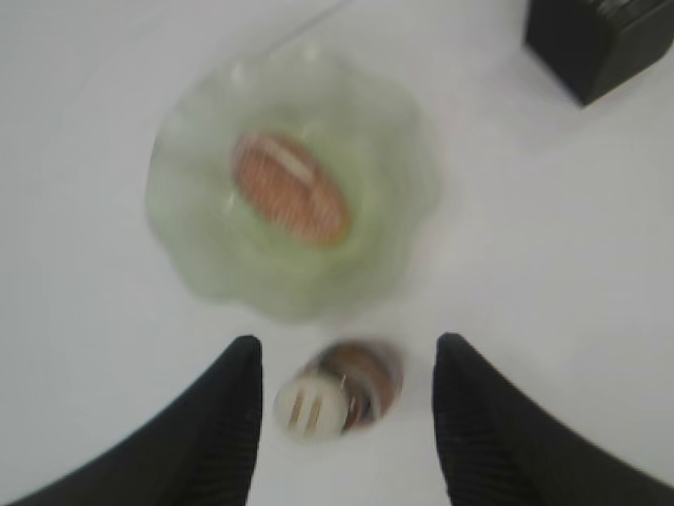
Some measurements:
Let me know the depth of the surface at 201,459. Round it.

roughly 3 in

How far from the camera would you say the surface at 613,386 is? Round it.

roughly 14 in

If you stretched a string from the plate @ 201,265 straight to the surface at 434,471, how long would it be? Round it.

roughly 9 in

